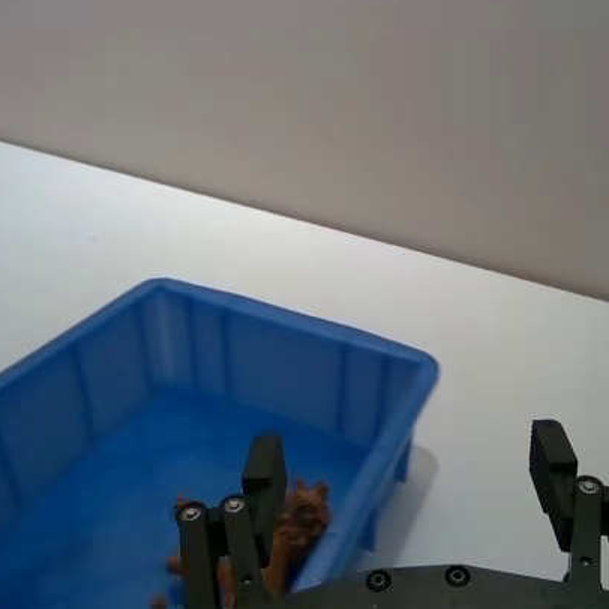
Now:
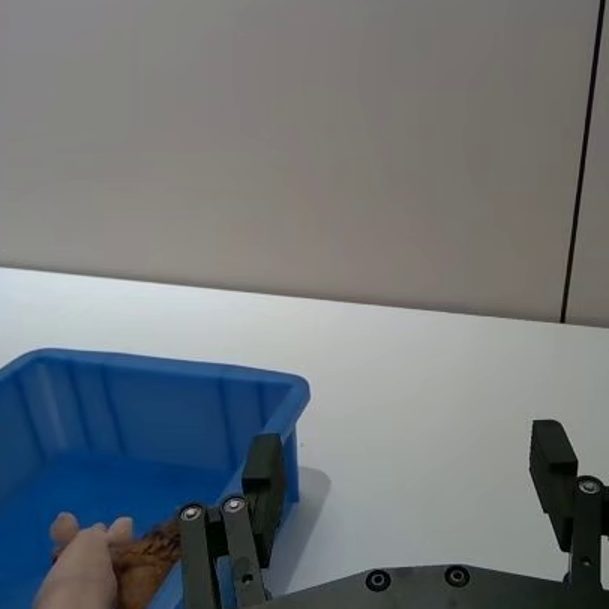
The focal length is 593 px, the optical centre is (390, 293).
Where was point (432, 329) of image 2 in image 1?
[546, 306]
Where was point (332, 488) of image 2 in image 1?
[439, 471]
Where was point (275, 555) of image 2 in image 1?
[381, 536]
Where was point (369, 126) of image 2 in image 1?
[518, 76]
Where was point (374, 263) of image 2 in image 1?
[492, 224]
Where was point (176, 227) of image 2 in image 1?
[289, 154]
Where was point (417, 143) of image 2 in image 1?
[569, 102]
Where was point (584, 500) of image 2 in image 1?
on the gripper
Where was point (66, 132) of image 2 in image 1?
[191, 39]
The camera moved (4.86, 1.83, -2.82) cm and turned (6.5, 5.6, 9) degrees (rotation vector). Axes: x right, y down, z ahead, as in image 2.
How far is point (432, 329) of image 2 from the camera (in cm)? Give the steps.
Same point in image 1: (546, 306)
Lens distortion: small
Without the rotation = (546, 306) rotated by (-6.5, -5.6, -9) degrees = (492, 353)
Shift in x = 492 - 432 = 60 px
Pixels from centre = 492 - 390 = 102 px
Depth = (focal length × move right - pixels from centre × move ahead) / shift = (593 × 4.86 - 102 × (-2.82)) / 60 = (2881.98 - (-287.64)) / 60 = 3169.62 / 60 = 52.8 cm
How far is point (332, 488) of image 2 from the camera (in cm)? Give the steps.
Same point in image 1: (439, 471)
Lens distortion: small
Without the rotation = (439, 471) rotated by (-6.5, -5.6, -9) degrees = (416, 540)
Shift in x = 416 - 332 = 84 px
Pixels from centre = 416 - 390 = 26 px
Depth = (focal length × move right - pixels from centre × move ahead) / shift = (593 × 4.86 - 26 × (-2.82)) / 84 = (2881.98 - (-73.32)) / 84 = 2955.3 / 84 = 35.2 cm
